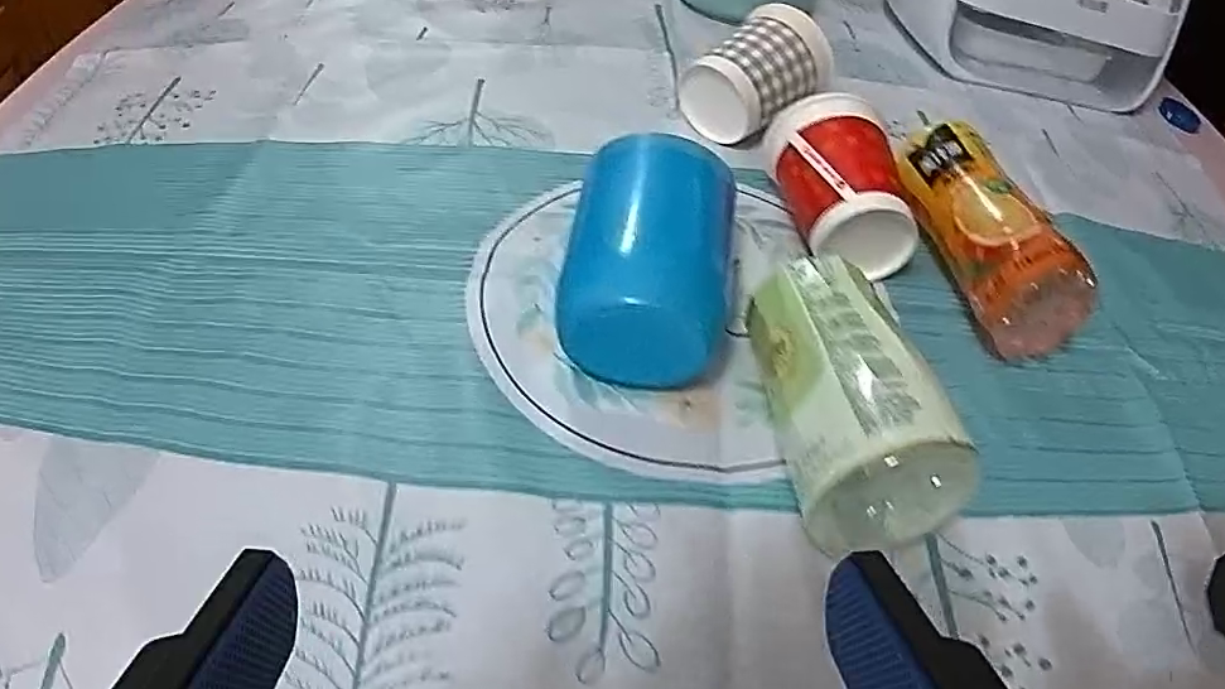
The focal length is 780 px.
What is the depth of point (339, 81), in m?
0.496
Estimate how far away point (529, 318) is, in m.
0.345
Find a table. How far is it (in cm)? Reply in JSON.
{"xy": [80, 637], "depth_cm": 23.1}
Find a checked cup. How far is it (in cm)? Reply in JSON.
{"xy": [755, 76], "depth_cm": 41.5}
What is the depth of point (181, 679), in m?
0.080
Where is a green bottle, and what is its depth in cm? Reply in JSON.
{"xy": [862, 410], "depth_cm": 23.8}
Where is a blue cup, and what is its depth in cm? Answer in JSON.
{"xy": [647, 271], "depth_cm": 28.8}
